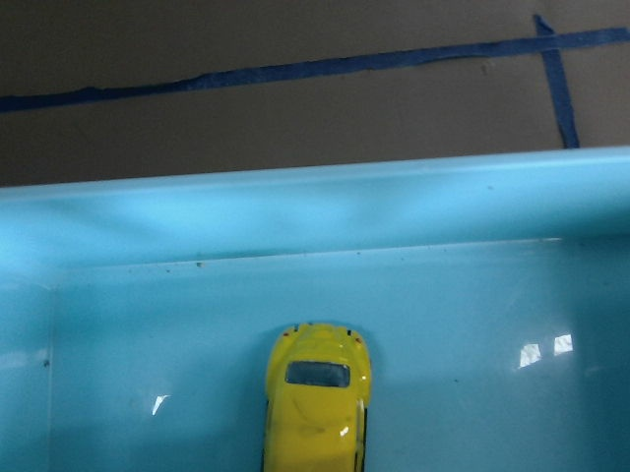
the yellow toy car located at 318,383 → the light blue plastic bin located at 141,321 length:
4 inches
